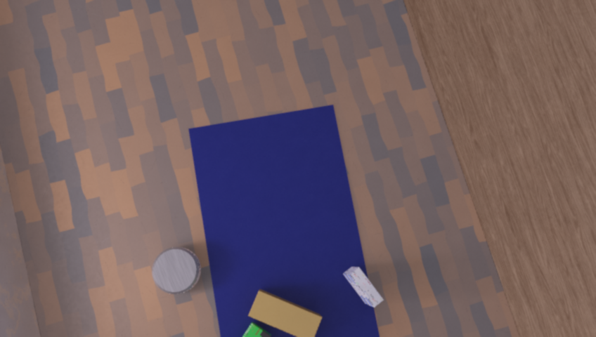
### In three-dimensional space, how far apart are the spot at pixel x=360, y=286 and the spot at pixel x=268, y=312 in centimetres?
16.9

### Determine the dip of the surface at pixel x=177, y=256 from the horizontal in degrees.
0

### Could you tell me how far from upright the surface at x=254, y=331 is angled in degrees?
89

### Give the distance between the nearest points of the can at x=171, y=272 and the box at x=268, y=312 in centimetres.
11.2

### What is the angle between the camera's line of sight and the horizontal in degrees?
80

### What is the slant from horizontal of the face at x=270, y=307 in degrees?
0

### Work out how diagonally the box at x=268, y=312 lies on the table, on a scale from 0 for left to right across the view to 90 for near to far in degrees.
22

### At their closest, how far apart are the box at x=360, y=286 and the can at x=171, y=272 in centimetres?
26.8

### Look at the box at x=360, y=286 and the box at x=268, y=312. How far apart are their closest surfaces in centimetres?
8.0

